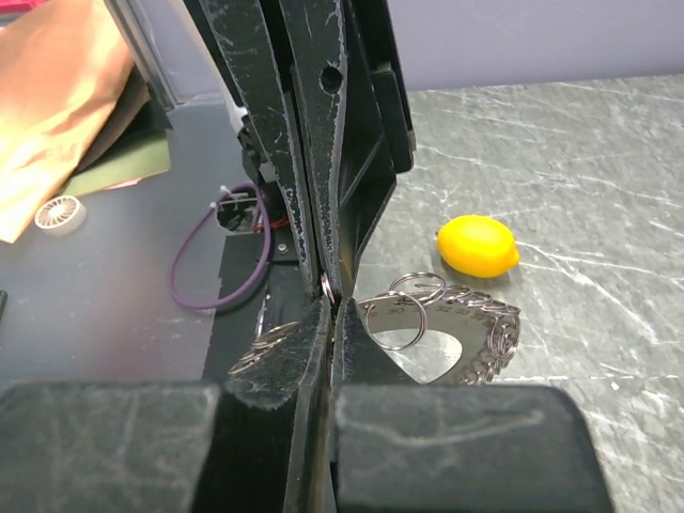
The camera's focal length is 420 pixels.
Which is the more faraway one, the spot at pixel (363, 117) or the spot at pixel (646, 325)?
The spot at pixel (646, 325).
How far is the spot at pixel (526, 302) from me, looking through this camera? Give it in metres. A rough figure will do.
0.46 metres.
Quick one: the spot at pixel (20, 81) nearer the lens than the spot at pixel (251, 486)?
No.
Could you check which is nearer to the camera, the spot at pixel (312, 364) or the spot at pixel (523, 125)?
The spot at pixel (312, 364).
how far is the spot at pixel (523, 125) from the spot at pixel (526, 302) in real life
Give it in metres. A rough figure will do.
0.32 metres.
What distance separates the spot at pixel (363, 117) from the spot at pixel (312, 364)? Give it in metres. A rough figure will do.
0.12 metres.
